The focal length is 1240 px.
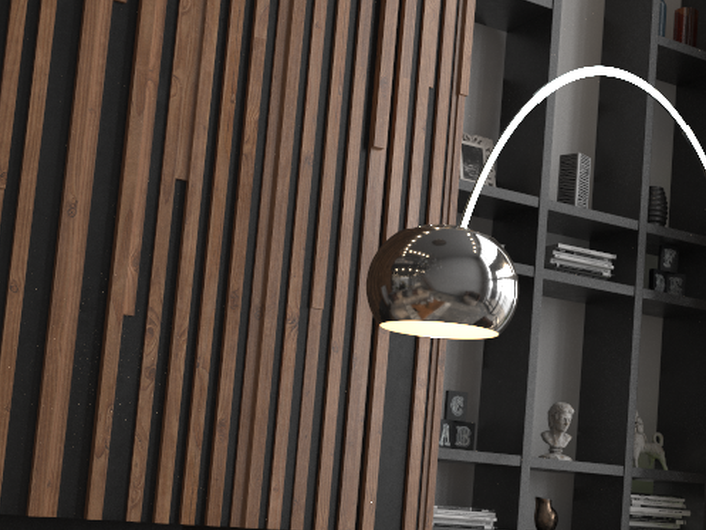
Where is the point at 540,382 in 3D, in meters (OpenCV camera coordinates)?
(0.79, 0.50, 5.21)

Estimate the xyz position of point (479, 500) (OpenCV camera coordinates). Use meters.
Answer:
(0.51, 0.95, 4.94)

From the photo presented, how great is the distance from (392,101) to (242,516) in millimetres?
1548

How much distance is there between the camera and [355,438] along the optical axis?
13.9 ft

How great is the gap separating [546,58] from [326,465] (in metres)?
1.94

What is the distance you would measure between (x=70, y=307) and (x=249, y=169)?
0.74 meters

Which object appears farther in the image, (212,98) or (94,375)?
(212,98)

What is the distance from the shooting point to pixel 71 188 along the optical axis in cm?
389

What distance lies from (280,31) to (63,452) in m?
1.57

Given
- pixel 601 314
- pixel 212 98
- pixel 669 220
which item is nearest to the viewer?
pixel 212 98

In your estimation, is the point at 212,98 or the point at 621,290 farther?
the point at 621,290

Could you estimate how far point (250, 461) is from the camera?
13.3 feet

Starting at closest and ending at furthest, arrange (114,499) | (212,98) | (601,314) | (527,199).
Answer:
(114,499) → (212,98) → (527,199) → (601,314)

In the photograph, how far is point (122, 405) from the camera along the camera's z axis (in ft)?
12.8

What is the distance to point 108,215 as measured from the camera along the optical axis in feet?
13.0

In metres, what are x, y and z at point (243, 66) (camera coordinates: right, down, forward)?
(-0.36, -0.65, 4.24)

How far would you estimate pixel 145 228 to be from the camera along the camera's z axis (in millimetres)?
4017

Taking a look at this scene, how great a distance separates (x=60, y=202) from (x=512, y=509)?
6.70 feet

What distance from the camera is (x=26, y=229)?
382 cm

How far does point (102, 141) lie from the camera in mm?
3992

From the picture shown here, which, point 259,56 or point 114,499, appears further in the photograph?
point 259,56

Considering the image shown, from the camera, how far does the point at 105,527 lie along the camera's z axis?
14.1 ft

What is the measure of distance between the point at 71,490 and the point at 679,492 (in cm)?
270
